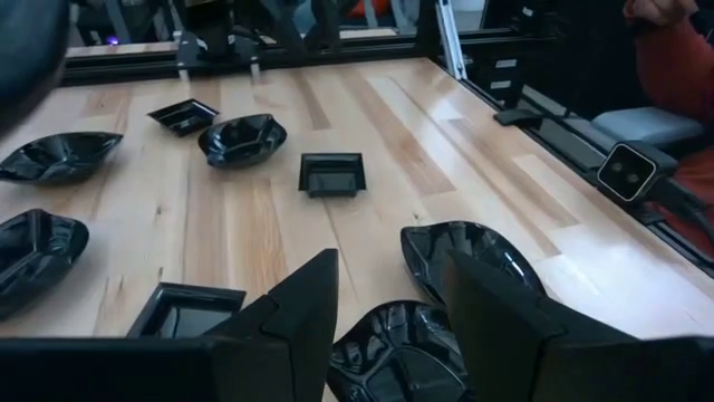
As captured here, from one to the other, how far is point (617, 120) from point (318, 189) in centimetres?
53.4

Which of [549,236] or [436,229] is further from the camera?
[549,236]

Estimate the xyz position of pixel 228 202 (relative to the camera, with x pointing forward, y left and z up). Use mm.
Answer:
(336, 122, 2)

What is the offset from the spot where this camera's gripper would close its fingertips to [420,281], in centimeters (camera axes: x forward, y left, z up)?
(14.3, -3.2, -3.5)

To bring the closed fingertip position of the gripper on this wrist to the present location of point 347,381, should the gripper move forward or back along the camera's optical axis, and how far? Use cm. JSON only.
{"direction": "forward", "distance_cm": 8.6}

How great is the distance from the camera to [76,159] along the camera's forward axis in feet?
1.16

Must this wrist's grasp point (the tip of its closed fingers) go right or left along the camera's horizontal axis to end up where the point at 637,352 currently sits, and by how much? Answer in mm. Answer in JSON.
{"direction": "right", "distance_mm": 22}

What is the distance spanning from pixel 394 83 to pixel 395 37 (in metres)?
0.17

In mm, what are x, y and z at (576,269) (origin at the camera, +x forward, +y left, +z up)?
(286, -173, -52)

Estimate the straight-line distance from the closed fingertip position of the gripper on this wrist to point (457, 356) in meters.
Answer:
0.13

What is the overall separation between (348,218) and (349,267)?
56 millimetres

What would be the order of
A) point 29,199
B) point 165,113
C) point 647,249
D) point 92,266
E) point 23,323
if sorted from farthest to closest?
point 165,113 > point 29,199 > point 647,249 > point 92,266 > point 23,323

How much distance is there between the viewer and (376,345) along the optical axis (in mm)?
210

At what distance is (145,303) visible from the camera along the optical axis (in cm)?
25.3

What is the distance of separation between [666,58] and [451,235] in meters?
0.59

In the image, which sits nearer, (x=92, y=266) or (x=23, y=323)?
(x=23, y=323)

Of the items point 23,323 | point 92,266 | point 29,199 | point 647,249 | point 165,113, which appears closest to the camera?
point 23,323

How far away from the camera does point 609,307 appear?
0.26 metres

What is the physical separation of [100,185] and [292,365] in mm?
380

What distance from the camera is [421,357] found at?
0.21 meters

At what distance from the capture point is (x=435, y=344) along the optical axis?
21.2 centimetres

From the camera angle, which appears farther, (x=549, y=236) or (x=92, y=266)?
(x=549, y=236)

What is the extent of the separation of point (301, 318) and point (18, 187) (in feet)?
1.40

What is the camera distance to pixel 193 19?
20.62 inches

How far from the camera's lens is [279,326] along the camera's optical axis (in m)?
0.06

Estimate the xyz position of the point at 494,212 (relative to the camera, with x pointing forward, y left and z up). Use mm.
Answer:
(335, -126, -8)

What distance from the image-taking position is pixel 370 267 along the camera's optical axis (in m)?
0.28
